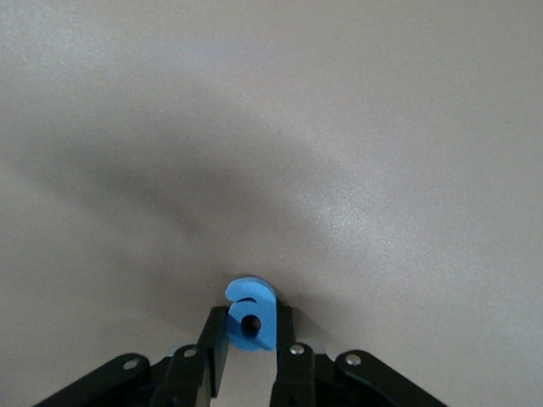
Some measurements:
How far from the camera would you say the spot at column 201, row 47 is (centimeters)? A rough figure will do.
15
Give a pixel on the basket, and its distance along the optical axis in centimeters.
Not in frame
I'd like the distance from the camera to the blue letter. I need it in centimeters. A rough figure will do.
15
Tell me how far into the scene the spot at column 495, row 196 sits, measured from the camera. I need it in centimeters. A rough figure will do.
16
